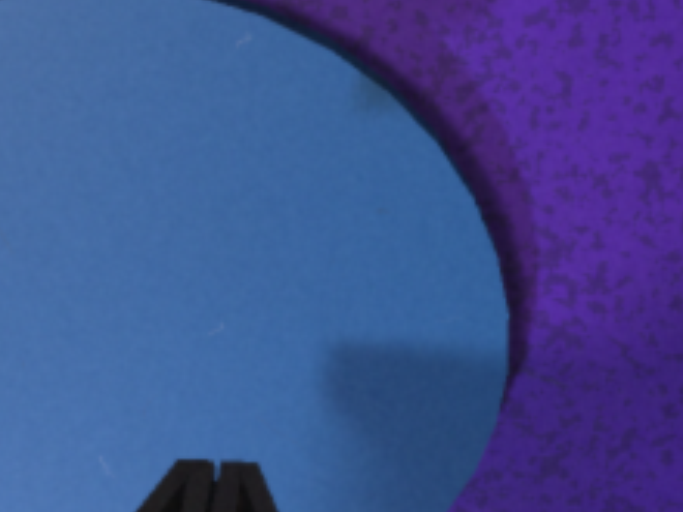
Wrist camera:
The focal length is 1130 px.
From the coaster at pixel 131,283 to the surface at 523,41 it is 5.4 centimetres.
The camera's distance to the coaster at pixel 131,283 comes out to 13.6 centimetres.
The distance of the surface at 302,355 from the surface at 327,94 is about 3.4 centimetres.
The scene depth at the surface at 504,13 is 12.4 centimetres.
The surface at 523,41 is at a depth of 12.5 centimetres.
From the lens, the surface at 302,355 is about 13.9 centimetres away.
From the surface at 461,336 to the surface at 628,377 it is 2.4 centimetres.
